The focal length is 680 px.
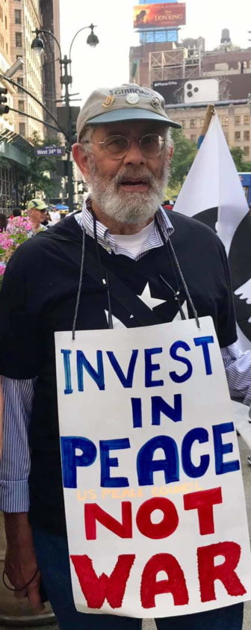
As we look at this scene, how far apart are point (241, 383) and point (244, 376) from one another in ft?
0.07

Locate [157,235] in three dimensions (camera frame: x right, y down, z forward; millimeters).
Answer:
(88, -221, 1882)

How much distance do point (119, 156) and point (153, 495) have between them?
0.88 metres

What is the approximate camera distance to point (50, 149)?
21.8m

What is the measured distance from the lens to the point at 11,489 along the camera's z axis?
184cm

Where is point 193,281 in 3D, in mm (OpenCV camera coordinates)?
(186, -91, 1852)

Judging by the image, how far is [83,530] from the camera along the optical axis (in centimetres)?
167

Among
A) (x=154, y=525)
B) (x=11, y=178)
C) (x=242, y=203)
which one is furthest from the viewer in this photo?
(x=11, y=178)

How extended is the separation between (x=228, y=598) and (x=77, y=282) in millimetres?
882

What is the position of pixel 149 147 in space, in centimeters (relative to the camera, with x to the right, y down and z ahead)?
(6, -45, 182)

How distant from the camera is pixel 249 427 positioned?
351 centimetres

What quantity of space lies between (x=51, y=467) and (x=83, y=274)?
20.5 inches

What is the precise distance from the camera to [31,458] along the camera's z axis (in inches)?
75.0

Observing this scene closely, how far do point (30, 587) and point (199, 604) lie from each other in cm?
52

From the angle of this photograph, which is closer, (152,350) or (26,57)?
(152,350)

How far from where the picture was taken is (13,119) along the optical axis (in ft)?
208

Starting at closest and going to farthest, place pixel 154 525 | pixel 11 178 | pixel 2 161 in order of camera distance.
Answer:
pixel 154 525, pixel 2 161, pixel 11 178

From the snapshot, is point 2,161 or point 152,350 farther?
point 2,161

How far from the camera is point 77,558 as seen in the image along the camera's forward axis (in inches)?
66.1

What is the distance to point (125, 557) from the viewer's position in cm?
167

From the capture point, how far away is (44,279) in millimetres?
1785

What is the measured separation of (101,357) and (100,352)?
14mm
